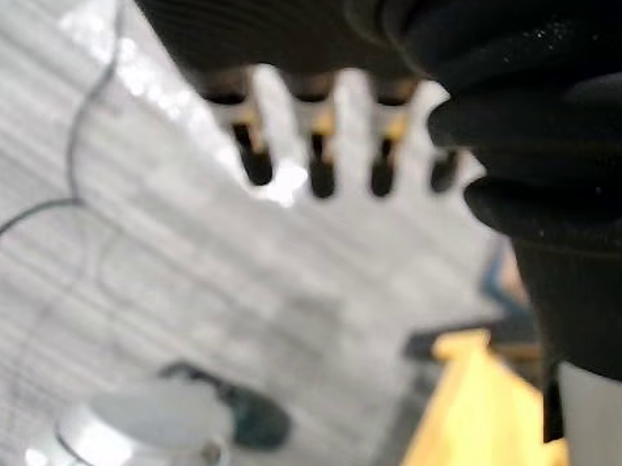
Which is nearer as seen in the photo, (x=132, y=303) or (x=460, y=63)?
(x=460, y=63)

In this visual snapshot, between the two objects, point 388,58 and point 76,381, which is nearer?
point 388,58

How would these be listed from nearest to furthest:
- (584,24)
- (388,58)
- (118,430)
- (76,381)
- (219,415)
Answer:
1. (584,24)
2. (388,58)
3. (118,430)
4. (219,415)
5. (76,381)

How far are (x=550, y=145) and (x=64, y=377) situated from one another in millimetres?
600

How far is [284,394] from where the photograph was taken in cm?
56.9

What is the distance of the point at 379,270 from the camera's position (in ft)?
2.187

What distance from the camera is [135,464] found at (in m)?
0.217

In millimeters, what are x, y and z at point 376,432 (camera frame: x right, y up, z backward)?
(103, -312, -588)

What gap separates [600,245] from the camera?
7.1 centimetres

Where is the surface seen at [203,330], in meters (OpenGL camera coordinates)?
(-0.151, -0.140, -0.563)

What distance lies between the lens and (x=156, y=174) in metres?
0.605

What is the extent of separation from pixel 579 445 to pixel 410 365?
558mm

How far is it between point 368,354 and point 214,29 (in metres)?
0.585

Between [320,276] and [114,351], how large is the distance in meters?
0.306

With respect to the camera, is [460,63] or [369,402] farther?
[369,402]

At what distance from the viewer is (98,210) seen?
570 millimetres

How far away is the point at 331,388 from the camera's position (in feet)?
1.934

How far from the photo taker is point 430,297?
680mm

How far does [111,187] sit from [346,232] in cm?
35.2

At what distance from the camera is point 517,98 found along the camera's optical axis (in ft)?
0.231

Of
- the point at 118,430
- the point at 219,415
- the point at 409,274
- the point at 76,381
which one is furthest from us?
the point at 409,274

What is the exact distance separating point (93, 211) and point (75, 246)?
0.053 m

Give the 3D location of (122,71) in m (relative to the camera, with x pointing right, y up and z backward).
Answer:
(-0.274, 0.233, -0.630)
